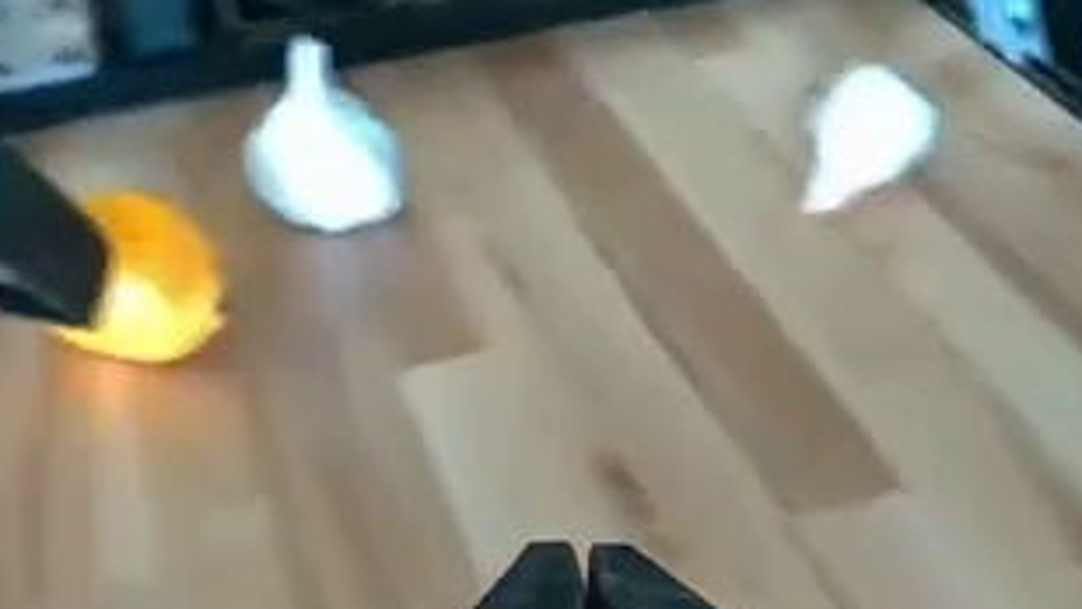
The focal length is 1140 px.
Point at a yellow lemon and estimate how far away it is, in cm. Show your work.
Pixel: (155, 323)
Endpoints: (136, 357), (162, 202)
Size in the image = sqrt((162 - 136)^2 + (357 - 202)^2) = 157 px
Real size ≈ 5.2 cm
Depth = focal length * real size / size in the image = 1140 * 5.2 / 157 = 37.8 cm
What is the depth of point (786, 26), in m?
0.538
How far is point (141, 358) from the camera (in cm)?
37.9
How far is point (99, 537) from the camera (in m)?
0.337
